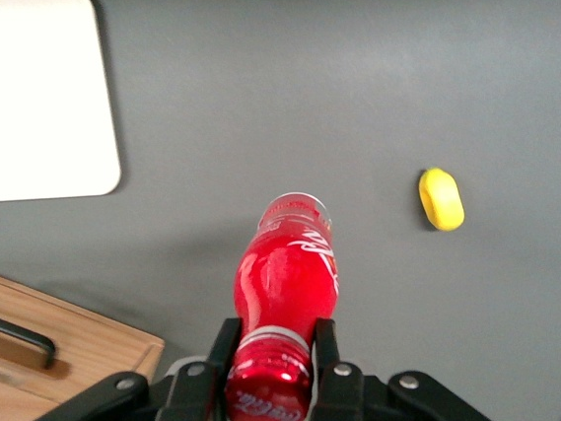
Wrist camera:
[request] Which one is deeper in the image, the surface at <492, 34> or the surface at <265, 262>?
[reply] The surface at <492, 34>.
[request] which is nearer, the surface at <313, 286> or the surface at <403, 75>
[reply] The surface at <313, 286>.
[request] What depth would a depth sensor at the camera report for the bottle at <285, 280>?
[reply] About 15.5 centimeters.
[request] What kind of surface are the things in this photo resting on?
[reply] They are resting on a plain, smooth grey surface.
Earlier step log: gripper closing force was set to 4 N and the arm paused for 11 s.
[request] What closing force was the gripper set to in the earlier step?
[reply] The gripper's closing force was set to 4 N.
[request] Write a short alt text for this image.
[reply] A robot gripper's black jaws hold a red bottle above a grey surface, with a small yellow object off to the right.
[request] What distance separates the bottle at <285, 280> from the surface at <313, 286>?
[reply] About 1.2 centimeters.
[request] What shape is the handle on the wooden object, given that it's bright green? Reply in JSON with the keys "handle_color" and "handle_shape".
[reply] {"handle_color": "black, not bright green", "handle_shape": "bar with a bent end"}
